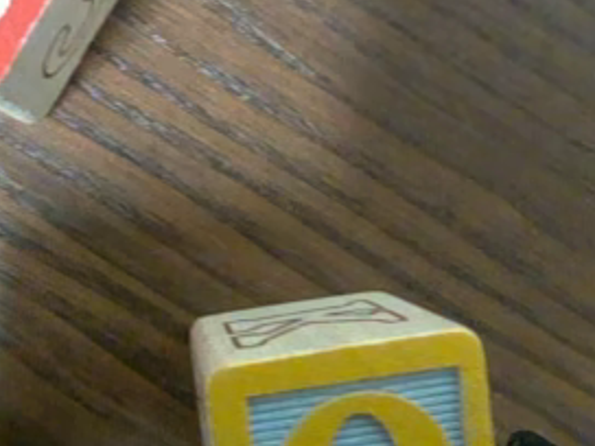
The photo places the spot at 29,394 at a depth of 9.6 centimeters.
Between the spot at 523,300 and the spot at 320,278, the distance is 3.1 centimeters.
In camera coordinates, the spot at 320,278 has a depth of 10.3 centimeters.
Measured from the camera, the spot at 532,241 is 11.0 centimeters away.
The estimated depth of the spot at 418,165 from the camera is 10.6 centimeters.
